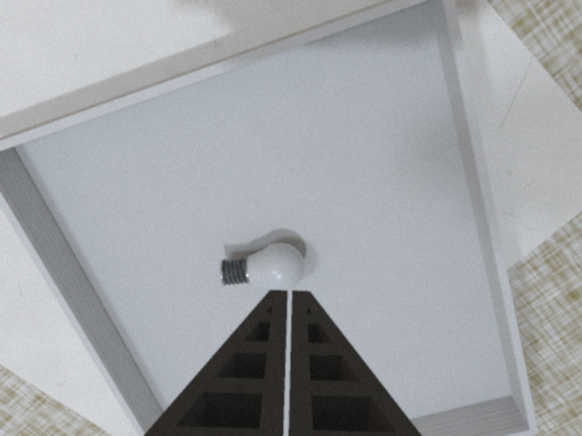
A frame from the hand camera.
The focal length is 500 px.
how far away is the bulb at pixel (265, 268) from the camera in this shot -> 24.3 centimeters
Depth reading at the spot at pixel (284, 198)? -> 25.2 centimeters
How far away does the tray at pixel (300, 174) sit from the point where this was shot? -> 24.7 centimeters
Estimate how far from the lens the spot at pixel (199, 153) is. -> 24.4 centimeters
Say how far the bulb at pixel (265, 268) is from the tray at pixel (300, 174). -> 4.9 centimeters
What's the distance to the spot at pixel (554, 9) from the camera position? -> 22.0 centimeters
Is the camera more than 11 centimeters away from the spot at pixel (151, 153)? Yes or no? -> Yes
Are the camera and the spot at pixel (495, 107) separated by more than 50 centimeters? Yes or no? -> No
